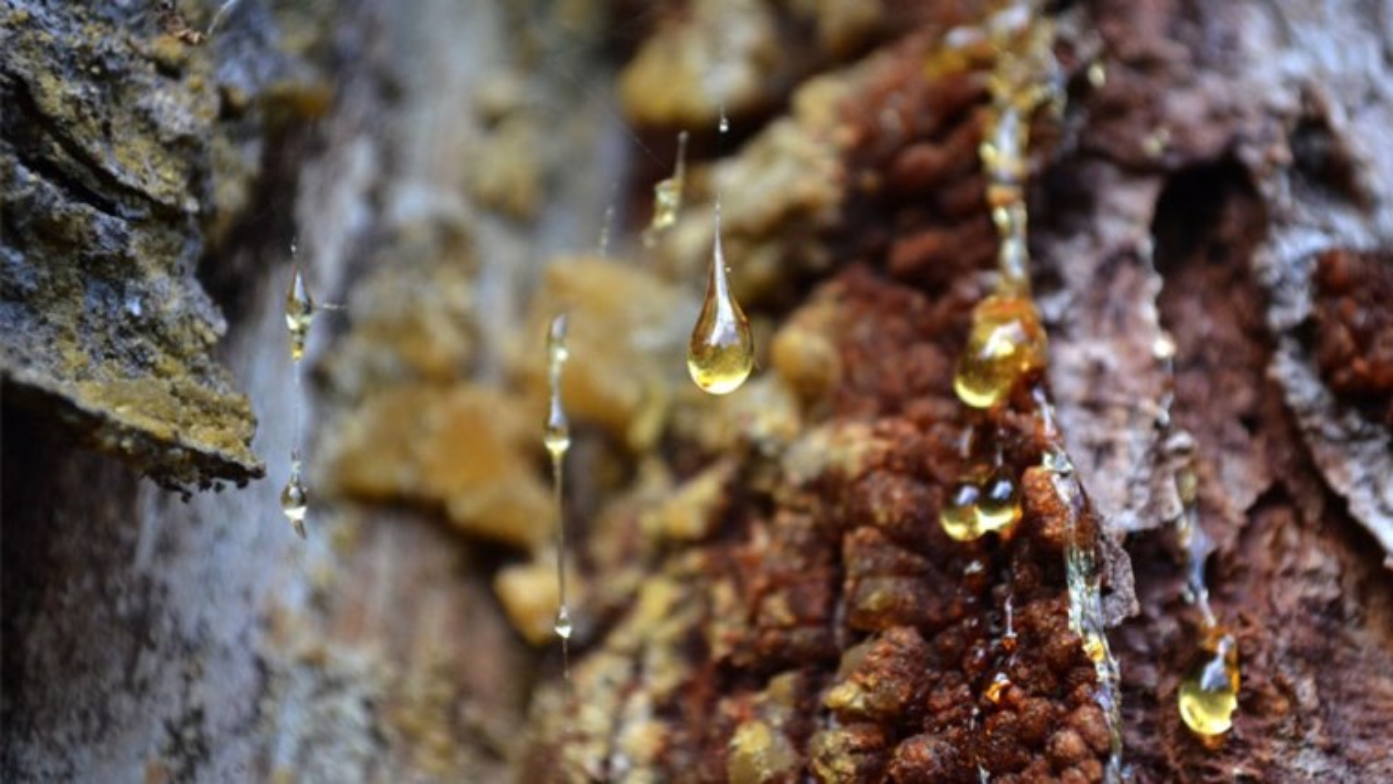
Give an estimate of the overall length of the resin trail located at 558,479.
a) 3 cm b) 6 cm c) 13 cm d) 25 cm
Answer:
a) 3 cm
What would the yellow resin lump located at 999,350 measure tip to tip? Roughly is fine.
Answer:
1 cm
If you stretched a string from the yellow resin lump located at 999,350 straight to the resin trail located at 558,479, how long would it be?
a) 15 cm b) 8 cm c) 29 cm d) 4 cm
Answer:
d) 4 cm
